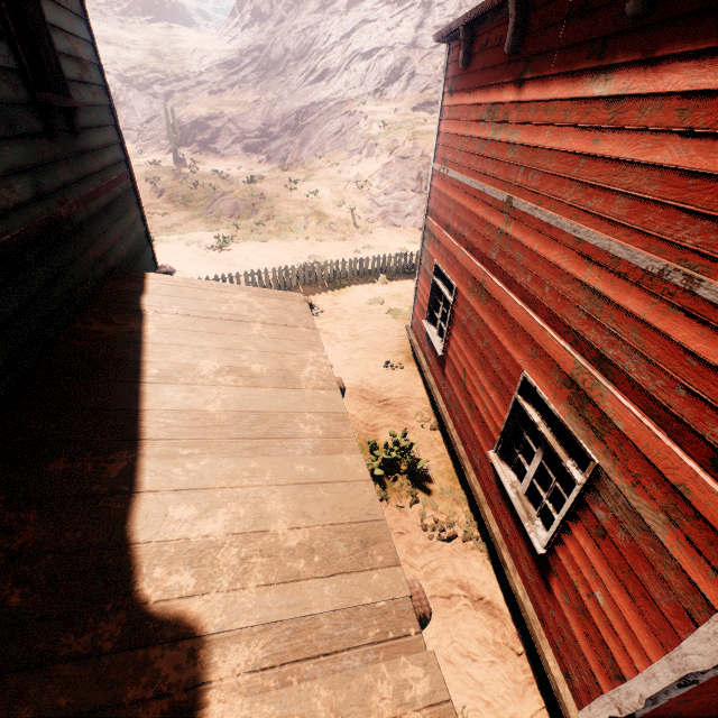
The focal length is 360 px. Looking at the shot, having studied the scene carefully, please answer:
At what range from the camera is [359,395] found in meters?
8.95

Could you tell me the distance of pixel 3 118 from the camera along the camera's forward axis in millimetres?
2648

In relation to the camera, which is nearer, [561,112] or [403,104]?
[561,112]

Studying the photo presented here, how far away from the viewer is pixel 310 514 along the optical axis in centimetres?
221

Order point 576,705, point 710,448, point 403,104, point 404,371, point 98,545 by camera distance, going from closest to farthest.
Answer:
1. point 98,545
2. point 710,448
3. point 576,705
4. point 404,371
5. point 403,104

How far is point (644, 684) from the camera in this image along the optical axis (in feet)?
9.17

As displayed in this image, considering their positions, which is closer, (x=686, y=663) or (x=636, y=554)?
(x=686, y=663)

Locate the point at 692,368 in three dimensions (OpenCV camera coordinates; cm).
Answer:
(223, 6, 240)

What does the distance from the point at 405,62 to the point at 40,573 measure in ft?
147

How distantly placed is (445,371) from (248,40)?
65.2m

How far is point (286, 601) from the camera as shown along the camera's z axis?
1.78 meters

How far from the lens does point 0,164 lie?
2.54m

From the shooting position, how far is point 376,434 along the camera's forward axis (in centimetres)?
787

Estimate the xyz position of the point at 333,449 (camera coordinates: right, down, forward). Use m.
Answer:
(-0.19, 0.69, 2.74)

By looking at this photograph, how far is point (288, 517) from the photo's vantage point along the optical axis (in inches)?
84.8

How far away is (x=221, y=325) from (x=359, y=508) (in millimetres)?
2461

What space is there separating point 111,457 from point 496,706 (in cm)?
520

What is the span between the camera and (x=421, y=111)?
29.8m

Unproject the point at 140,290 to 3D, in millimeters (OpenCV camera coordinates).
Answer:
(-2436, -770, 4008)

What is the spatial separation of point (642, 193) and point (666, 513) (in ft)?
7.84

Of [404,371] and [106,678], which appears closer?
[106,678]

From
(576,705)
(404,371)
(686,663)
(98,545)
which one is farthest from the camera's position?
(404,371)

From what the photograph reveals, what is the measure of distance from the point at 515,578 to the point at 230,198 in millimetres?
23512
